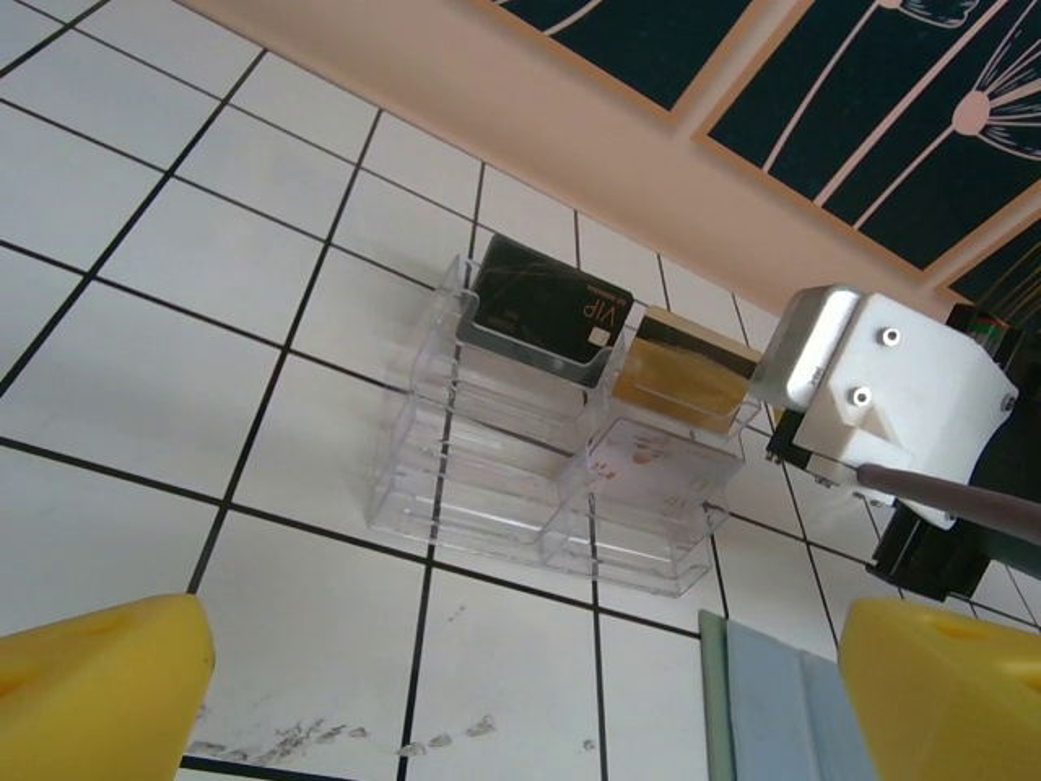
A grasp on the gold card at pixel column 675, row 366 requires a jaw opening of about 53 millimetres.
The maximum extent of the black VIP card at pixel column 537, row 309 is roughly 80 millimetres.
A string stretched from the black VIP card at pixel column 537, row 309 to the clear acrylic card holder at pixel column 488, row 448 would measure 101 millimetres.
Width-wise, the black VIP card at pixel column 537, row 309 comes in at 52 millimetres.
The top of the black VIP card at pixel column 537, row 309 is 112 millimetres above the table.
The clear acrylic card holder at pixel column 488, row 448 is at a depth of 383 millimetres.
